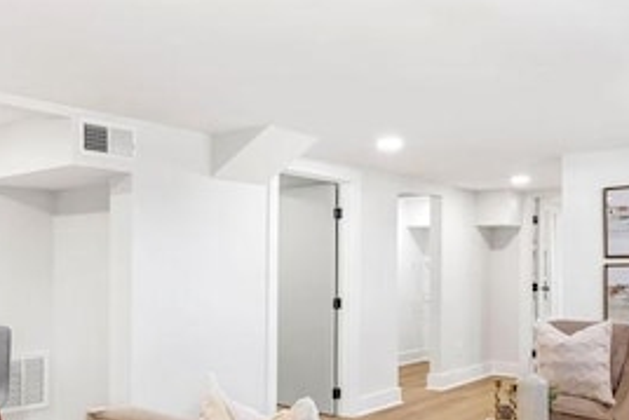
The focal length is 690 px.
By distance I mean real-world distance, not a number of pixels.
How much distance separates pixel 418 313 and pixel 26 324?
5.60 meters

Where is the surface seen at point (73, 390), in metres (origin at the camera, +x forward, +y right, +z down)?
(4.72, -1.68, 1.27)

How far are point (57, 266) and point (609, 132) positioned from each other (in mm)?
3913

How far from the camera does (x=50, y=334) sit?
484 cm

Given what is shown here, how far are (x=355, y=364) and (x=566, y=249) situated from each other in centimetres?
199

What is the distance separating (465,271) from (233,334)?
11.6 ft

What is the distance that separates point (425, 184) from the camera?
703 centimetres

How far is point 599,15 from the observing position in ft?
8.33

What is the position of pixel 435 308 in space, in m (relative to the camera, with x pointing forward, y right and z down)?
(7.15, 1.26, 1.05)

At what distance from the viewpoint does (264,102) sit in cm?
384

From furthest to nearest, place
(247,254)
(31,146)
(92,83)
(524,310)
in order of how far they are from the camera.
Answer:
(524,310), (247,254), (31,146), (92,83)

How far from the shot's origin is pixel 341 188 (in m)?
6.06

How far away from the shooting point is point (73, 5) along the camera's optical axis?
2466mm

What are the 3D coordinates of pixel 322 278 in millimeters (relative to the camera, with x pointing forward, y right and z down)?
(6095, 72, 620)

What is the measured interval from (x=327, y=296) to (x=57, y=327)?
7.50 feet

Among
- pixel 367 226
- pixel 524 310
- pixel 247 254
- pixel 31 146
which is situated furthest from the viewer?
pixel 524 310

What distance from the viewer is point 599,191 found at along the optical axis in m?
5.36

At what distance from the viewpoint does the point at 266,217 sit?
16.8 feet

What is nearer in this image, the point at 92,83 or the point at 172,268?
the point at 92,83

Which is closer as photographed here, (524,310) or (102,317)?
(102,317)

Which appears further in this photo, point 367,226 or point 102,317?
point 367,226

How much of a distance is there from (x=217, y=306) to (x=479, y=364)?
416 cm

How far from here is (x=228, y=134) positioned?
15.3 ft
